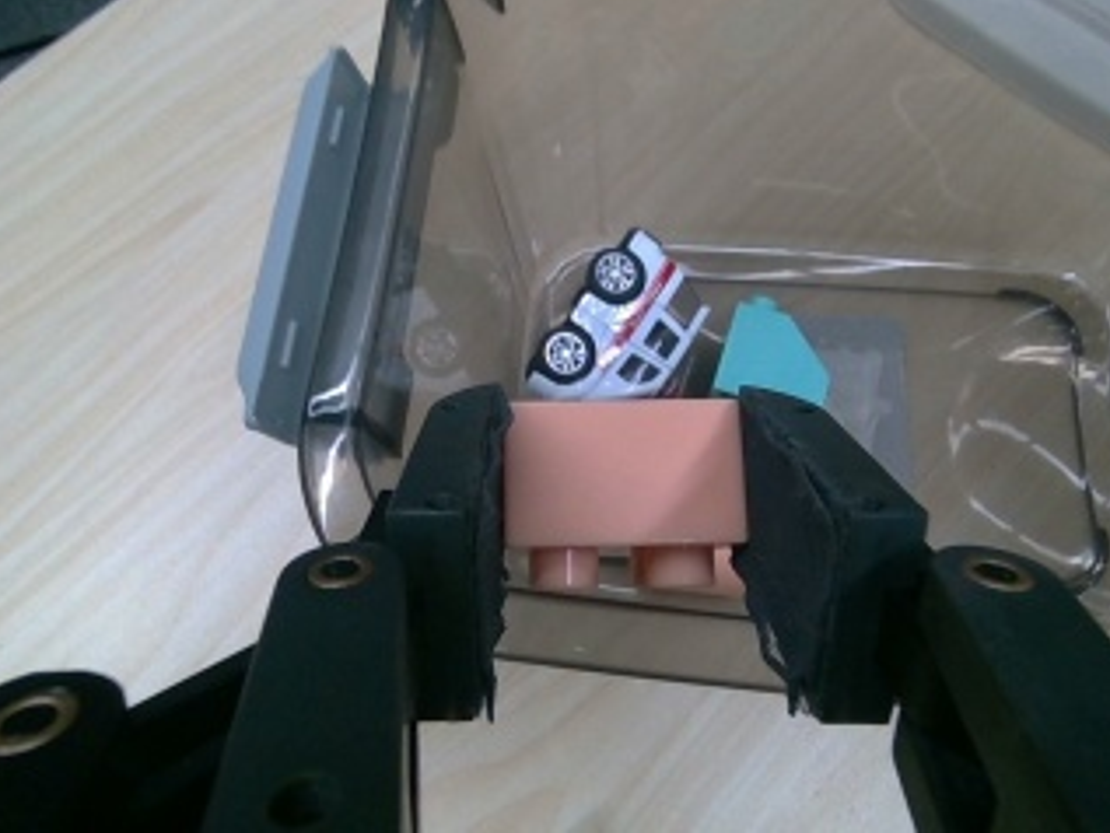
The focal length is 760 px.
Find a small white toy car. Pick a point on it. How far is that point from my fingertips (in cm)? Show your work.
Where the fingertips would meet: at (621, 464), depth ≈ 11.4 cm
Small white toy car: at (611, 355), depth ≈ 22.0 cm
Ahead = object depth − fingertip depth = 22.0 − 11.4 = 10.6 cm
Right of the fingertips ≈ 0.6 cm
Down from the fingertips ≈ -2.4 cm
Straight-line distance = √(ahead² + right² + down²) = √(10.6² + 0.6² + (-2.4)²) = 10.9 cm
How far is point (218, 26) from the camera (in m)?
0.33
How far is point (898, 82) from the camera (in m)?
0.29
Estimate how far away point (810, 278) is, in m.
0.27
